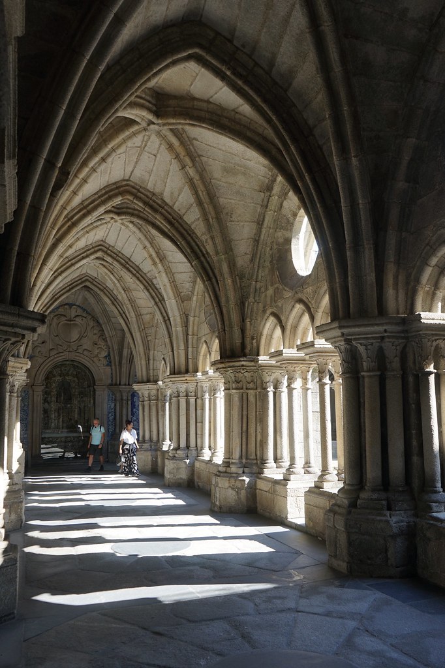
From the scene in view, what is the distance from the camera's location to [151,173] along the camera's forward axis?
8156 millimetres

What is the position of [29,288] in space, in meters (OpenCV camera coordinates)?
(-1.41, -0.33, 4.23)

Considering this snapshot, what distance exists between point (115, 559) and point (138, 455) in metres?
8.40

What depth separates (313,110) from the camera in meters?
5.34

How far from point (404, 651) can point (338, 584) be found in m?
1.23

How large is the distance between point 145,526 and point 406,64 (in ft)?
18.0

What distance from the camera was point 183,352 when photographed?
11.0 meters

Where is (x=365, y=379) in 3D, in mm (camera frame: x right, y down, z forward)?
(1218, 393, 4949)

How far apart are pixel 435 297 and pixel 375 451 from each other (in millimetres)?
1398

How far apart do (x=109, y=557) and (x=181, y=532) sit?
126 cm

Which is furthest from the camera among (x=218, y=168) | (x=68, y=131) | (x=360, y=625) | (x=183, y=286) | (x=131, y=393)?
(x=131, y=393)

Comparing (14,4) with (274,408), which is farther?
(274,408)

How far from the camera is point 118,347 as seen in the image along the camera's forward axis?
17016mm

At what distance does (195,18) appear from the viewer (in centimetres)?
533

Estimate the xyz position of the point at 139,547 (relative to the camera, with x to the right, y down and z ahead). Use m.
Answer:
(-0.82, 2.10, 5.70)

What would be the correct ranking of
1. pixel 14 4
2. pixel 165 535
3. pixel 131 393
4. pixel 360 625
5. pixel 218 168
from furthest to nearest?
pixel 131 393
pixel 218 168
pixel 165 535
pixel 360 625
pixel 14 4

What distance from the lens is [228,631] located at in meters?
3.41

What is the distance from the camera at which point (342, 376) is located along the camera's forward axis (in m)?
5.18

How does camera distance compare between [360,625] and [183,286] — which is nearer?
[360,625]

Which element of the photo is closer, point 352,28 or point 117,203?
point 352,28

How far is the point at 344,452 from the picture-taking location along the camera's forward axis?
197 inches

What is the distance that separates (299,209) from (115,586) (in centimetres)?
501

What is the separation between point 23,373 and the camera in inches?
364
